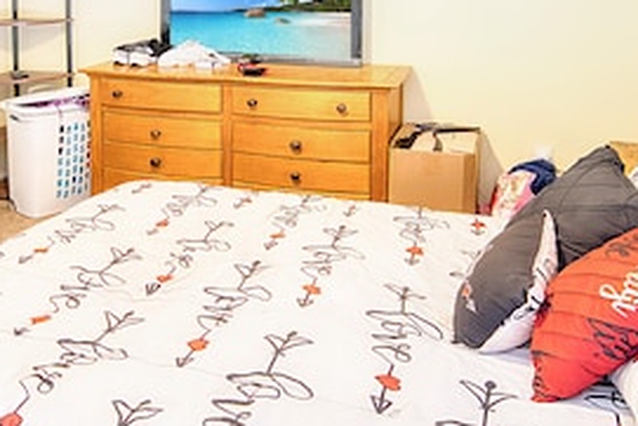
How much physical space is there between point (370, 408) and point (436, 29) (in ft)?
11.1

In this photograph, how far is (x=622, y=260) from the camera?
1714 mm

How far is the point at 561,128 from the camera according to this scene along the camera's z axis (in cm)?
457

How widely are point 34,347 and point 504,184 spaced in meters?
2.72

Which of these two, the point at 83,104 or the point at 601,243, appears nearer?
the point at 601,243

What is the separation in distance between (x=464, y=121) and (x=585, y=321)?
10.2 feet

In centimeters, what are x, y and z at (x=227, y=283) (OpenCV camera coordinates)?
(-23, 18, 211)

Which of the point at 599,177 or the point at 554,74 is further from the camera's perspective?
the point at 554,74

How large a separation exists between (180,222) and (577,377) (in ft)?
4.43

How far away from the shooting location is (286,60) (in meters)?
4.73

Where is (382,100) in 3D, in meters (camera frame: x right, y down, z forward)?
(0.29, -0.53, 4.13)

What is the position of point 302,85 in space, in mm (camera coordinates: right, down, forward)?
(-91, -619, 4216)

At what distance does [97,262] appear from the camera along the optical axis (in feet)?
7.30

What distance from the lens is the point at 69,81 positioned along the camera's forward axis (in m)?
5.18

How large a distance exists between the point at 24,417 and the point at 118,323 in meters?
0.43

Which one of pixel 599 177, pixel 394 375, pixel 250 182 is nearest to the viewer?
pixel 394 375

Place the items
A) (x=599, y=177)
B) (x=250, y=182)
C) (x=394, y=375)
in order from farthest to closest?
1. (x=250, y=182)
2. (x=599, y=177)
3. (x=394, y=375)

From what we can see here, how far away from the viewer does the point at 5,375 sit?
1.54m

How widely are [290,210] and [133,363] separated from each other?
4.06ft

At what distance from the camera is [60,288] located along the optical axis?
202 centimetres

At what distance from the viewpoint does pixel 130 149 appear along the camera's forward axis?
4.56m

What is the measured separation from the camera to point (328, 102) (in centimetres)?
421
